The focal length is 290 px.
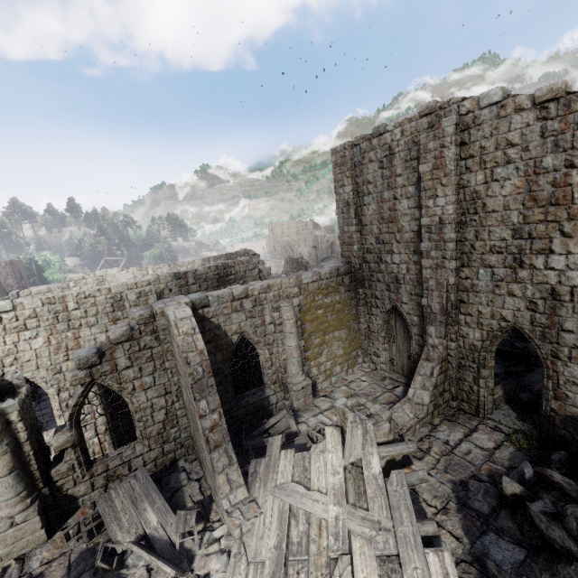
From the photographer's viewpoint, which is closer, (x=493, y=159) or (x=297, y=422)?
(x=493, y=159)

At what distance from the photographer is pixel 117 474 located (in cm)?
1015

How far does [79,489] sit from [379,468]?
9.71m

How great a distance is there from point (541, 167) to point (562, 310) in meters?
4.32

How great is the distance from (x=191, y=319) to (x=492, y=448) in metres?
11.2

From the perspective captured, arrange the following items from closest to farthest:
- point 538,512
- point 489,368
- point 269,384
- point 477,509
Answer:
point 538,512
point 477,509
point 489,368
point 269,384

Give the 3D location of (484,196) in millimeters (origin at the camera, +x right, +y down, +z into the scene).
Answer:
(6686, -3166, 9883)

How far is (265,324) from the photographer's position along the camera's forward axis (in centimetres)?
1274

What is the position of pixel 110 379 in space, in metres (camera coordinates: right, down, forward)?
(-6.00, 3.05, 9.72)

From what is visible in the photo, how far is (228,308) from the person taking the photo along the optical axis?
11734 mm

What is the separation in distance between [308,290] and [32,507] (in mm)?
11803

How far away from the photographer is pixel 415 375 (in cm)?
1191

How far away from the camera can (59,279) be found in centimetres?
4709

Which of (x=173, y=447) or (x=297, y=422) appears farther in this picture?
(x=297, y=422)

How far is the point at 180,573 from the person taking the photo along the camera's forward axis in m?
7.06

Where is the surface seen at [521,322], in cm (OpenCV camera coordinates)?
(785, 114, 975)

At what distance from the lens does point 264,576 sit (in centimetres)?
636

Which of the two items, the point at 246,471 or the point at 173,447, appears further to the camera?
the point at 173,447

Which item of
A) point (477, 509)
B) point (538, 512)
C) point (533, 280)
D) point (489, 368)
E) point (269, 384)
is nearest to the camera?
point (538, 512)

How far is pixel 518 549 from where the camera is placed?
6.97 m

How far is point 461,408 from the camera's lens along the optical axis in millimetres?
12172

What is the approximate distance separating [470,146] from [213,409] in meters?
12.1

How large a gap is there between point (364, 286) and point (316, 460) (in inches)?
371
